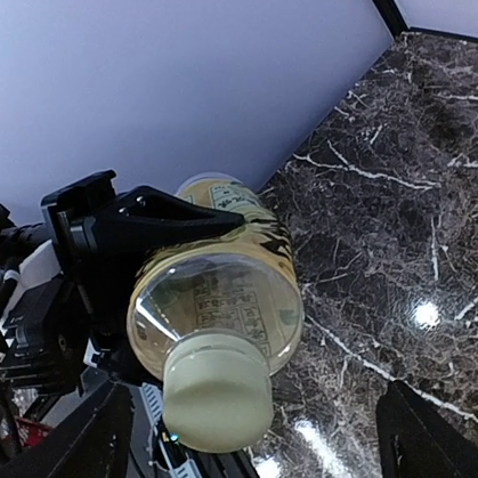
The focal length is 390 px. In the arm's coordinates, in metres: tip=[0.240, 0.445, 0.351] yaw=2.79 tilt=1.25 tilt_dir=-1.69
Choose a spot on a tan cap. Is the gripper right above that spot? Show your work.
Tan cap: pixel (218, 408)
Spot straight below the gripper: (256, 403)
Offset right in the image ≈ -0.006 m
Offset up in the image ≈ -0.002 m
Image right, in the arm's axes = (cos(yaw), sin(yaw)) = (cos(2.79), sin(2.79)) = (-0.939, 0.344)
Image up, in the arm's axes = (-sin(yaw), cos(yaw)) = (-0.344, -0.939)
Move = offset right · image right + offset up · image up = -0.006 · (-0.939, 0.344) + (-0.002) · (-0.344, -0.939) = (0.006, 0.000) m
Target = tip + move = (0.240, 0.445) + (0.006, 0.000) = (0.246, 0.445) m
Distance to move = √(0.006² + 0.000²) = 0.006 m
Lined up (within 0.02 m)? 0.006 < 0.02, so yes
